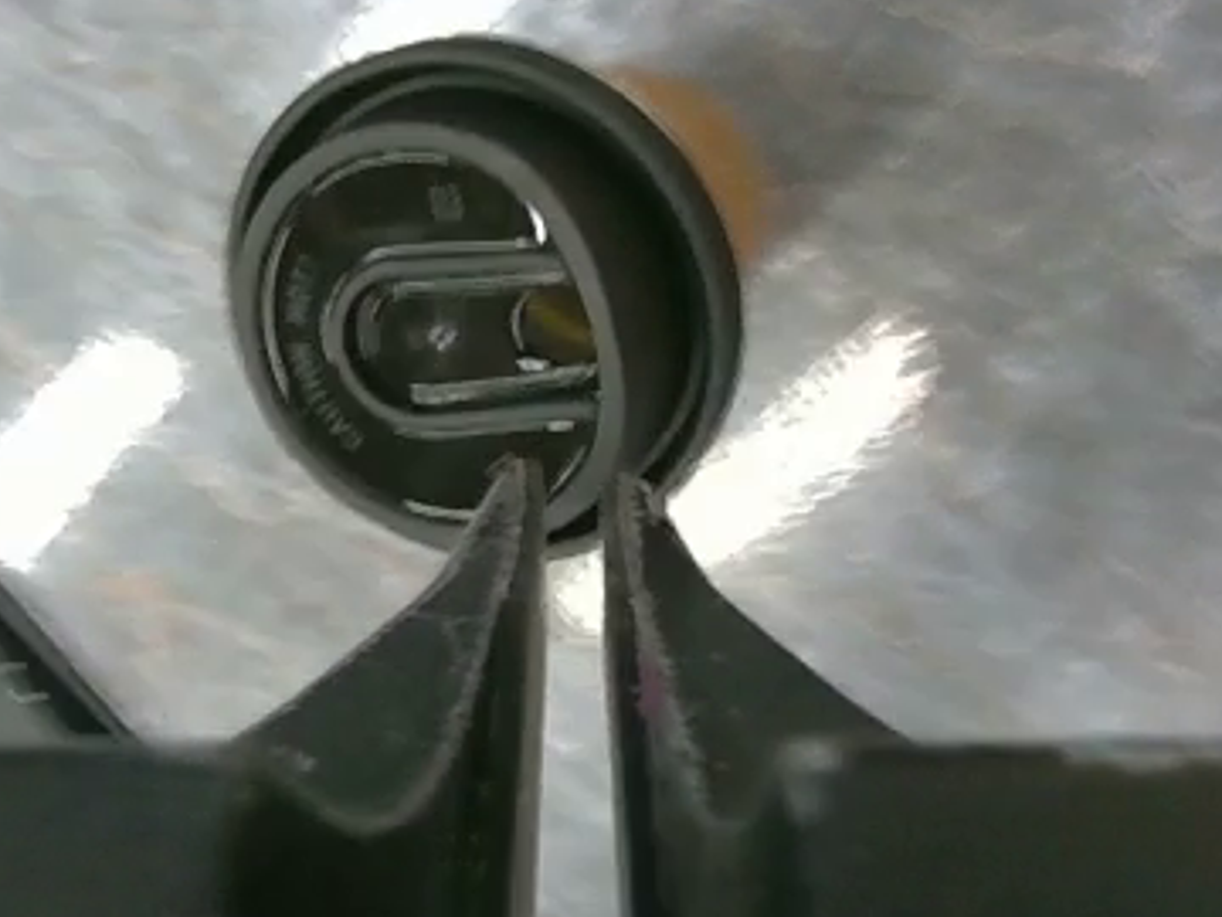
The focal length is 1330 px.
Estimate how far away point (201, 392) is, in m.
0.358
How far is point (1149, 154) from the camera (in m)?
0.269
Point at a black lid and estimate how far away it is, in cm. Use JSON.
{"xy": [480, 263], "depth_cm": 20.0}
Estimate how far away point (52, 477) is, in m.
0.383
